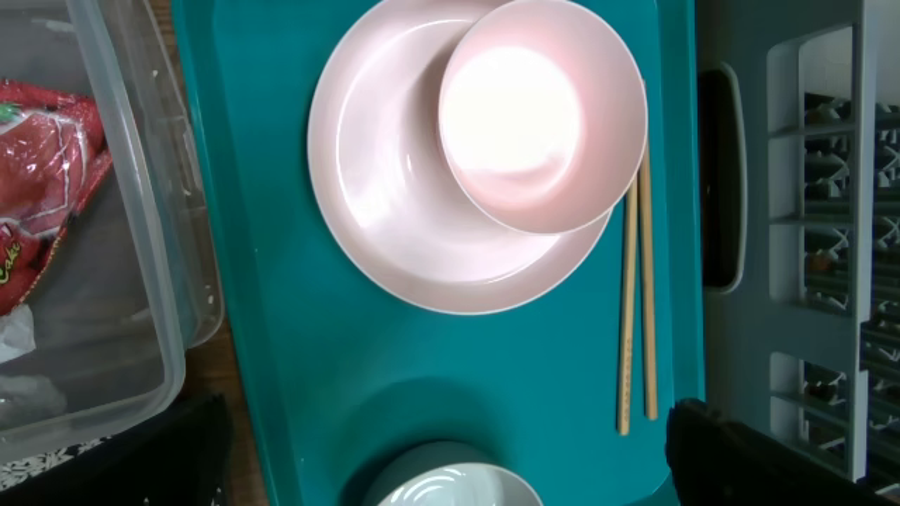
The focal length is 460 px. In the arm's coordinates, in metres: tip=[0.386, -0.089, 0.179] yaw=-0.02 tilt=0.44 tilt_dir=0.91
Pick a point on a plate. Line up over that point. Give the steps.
Plate: pixel (464, 266)
Going straight down, the gripper lands at: (365, 279)
Gap right in the picture ~ 0.059 m
Gap up in the picture ~ 0.007 m
Picture right, in the arm's axes = (cos(yaw), sin(yaw)) = (cos(-0.02), sin(-0.02)) = (1.000, -0.020)
Picture up, in the arm's axes = (-sin(yaw), cos(yaw)) = (0.020, 1.000)
Move = gap right * picture right + gap up * picture up = 0.059 * (1.000, -0.020) + 0.007 * (0.020, 1.000) = (0.059, 0.006) m
Target = tip + move = (0.386, -0.089) + (0.059, 0.006) = (0.445, -0.083) m
Length of the move = sqrt(0.059**2 + 0.006**2) = 0.059 m
Lined up already (within 0.02 m)? 0.059 >= 0.02, so no
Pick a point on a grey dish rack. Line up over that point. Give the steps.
Grey dish rack: pixel (798, 148)
Going straight down, the gripper lands at: (365, 279)
Gap right in the picture ~ 0.242 m
Gap up in the picture ~ 0.080 m
Picture right, in the arm's axes = (cos(yaw), sin(yaw)) = (cos(-0.02), sin(-0.02)) = (1.000, -0.020)
Picture up, in the arm's axes = (-sin(yaw), cos(yaw)) = (0.020, 1.000)
Move = gap right * picture right + gap up * picture up = 0.242 * (1.000, -0.020) + 0.080 * (0.020, 1.000) = (0.244, 0.075) m
Target = tip + move = (0.386, -0.089) + (0.244, 0.075) = (0.630, -0.014) m
Length of the move = sqrt(0.244**2 + 0.075**2) = 0.255 m
Lined up already (within 0.02 m)? 0.255 >= 0.02, so no
